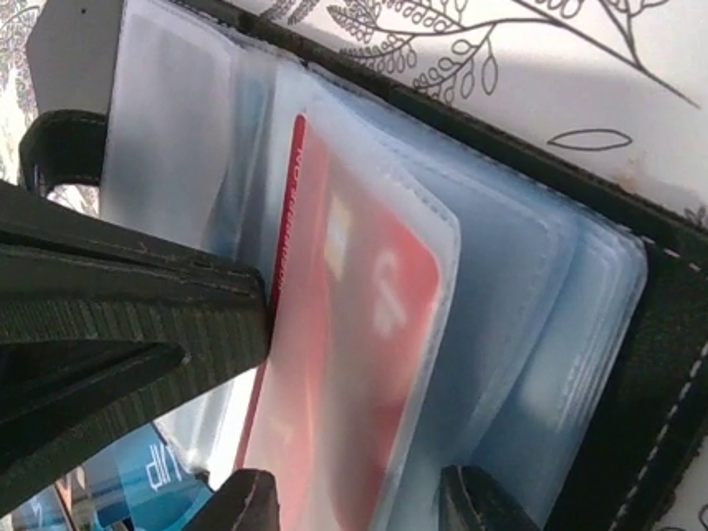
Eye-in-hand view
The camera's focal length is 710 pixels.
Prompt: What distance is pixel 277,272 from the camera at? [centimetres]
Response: 12.7

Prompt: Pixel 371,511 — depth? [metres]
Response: 0.105

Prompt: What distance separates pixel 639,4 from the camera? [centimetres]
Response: 7.7

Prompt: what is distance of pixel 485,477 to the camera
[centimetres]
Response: 8.6

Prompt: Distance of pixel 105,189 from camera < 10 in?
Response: yes

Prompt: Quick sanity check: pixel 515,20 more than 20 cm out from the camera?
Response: no

